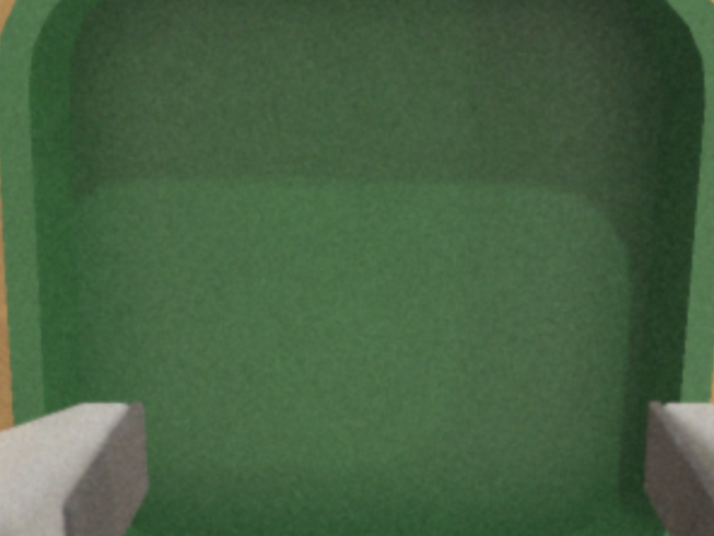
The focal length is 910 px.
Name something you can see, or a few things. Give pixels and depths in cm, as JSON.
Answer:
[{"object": "tray", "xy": [370, 257], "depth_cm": 24.0}]

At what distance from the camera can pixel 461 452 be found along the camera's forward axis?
0.837ft

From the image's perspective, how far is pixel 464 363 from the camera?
0.814 ft

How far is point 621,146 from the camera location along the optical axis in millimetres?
233

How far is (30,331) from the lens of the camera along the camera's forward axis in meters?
0.215

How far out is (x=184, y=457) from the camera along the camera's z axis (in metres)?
0.255

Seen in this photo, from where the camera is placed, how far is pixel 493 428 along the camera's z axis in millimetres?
253
